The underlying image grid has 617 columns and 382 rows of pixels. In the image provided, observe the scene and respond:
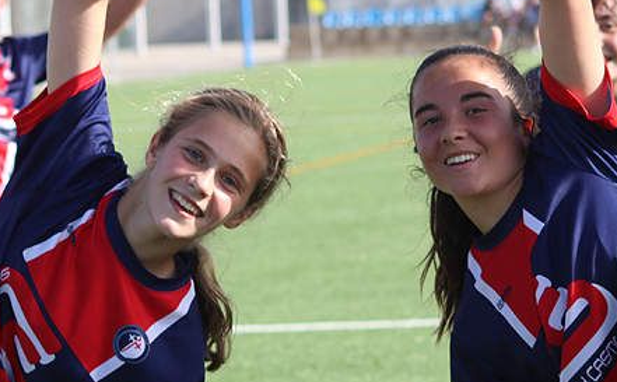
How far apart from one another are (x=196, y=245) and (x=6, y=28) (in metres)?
33.0

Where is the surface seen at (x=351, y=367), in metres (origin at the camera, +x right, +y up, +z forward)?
(0.22, -0.90, 9.27)

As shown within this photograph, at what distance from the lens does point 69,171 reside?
3.74m

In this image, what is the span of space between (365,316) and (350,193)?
6486 millimetres

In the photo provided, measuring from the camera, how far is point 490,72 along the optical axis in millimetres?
3537

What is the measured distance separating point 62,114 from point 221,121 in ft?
1.21

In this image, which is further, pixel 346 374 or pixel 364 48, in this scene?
pixel 364 48

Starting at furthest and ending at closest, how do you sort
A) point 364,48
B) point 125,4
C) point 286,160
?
point 364,48 > point 125,4 > point 286,160

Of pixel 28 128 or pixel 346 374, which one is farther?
pixel 346 374

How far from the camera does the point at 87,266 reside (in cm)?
354

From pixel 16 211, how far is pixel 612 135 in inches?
47.6

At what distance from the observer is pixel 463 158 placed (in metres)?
3.42

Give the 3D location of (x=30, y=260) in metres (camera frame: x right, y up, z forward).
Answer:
(-0.54, -0.14, 3.58)

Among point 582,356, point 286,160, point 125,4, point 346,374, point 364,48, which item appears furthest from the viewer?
point 364,48

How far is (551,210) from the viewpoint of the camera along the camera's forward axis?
333 centimetres

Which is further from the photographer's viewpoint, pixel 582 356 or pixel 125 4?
pixel 125 4

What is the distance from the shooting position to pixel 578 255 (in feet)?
10.7

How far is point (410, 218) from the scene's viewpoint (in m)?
15.1

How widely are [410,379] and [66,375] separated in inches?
217

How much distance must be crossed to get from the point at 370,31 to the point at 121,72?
24.1 feet

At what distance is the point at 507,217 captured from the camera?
11.1 feet

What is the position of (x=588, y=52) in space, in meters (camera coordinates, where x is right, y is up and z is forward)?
(0.53, 0.26, 3.42)

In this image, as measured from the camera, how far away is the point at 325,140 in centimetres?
2272
